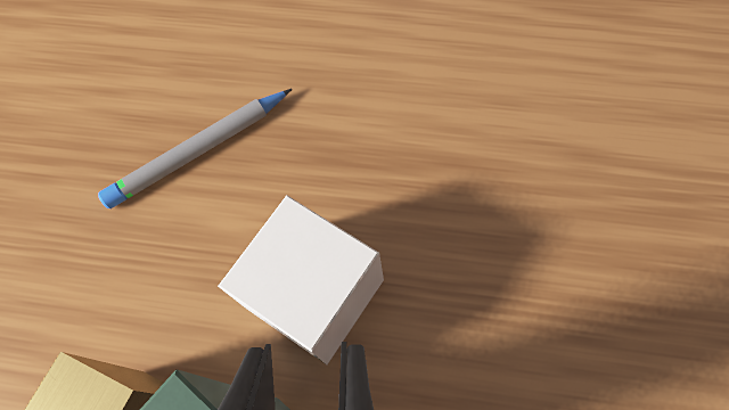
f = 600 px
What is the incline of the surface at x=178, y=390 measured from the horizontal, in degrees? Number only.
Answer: 0
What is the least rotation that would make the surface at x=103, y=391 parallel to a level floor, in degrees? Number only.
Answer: 0
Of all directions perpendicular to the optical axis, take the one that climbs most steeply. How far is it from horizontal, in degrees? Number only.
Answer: 21
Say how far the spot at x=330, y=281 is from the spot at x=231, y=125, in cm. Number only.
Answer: 9.5
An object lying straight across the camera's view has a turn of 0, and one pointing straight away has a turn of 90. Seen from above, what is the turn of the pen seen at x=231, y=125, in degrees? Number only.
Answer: 33
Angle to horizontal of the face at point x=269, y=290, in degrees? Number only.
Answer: 0
